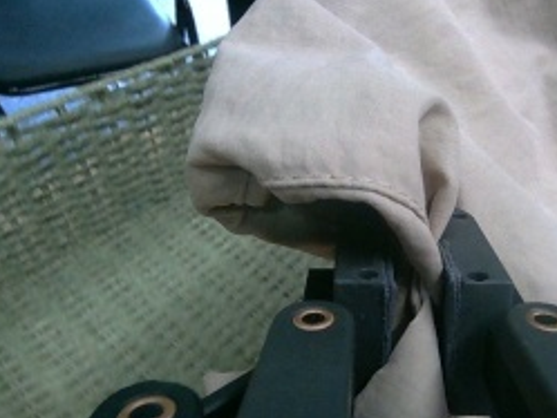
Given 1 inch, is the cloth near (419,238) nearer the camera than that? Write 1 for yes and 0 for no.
0

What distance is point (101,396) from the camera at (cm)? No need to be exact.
30 centimeters.

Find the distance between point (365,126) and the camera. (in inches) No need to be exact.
3 inches.

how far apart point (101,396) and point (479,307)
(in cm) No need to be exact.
28 centimeters.

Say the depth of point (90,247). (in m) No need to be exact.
0.39 meters.

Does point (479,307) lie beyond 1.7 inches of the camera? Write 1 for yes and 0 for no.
1

